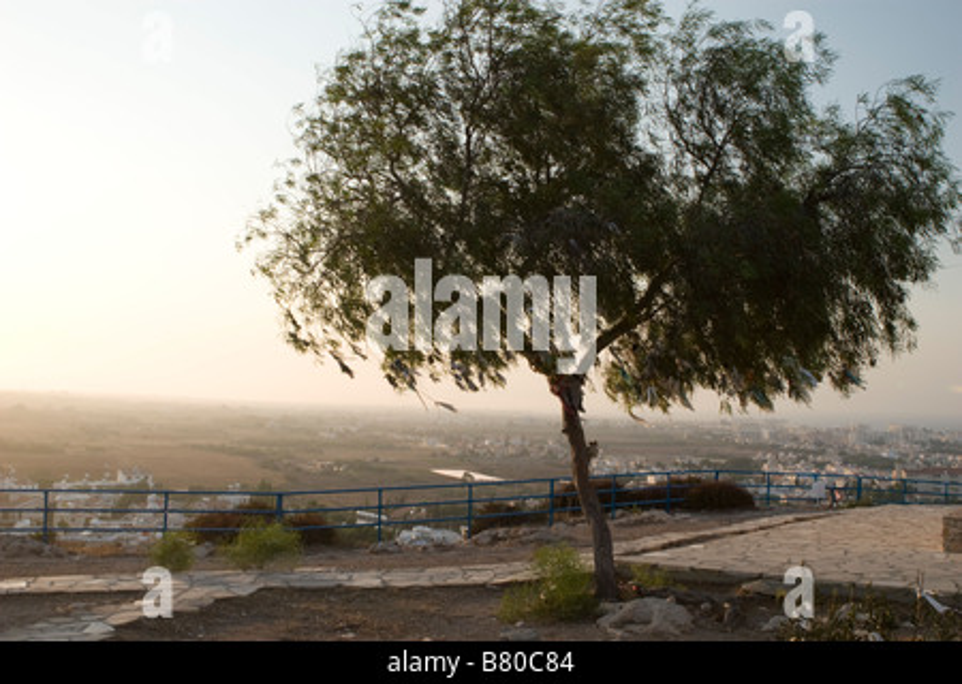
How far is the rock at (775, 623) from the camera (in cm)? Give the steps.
Endpoints: (764, 631), (782, 616)
Actual size ≈ 26.5 cm
Apparent size = √((782 - 764)² + (631 - 616)²) = 23 px
Focal length ≈ 910 px
Depth = focal length · actual size / apparent size = 910 · 26.5 / 23 = 1048.5 cm
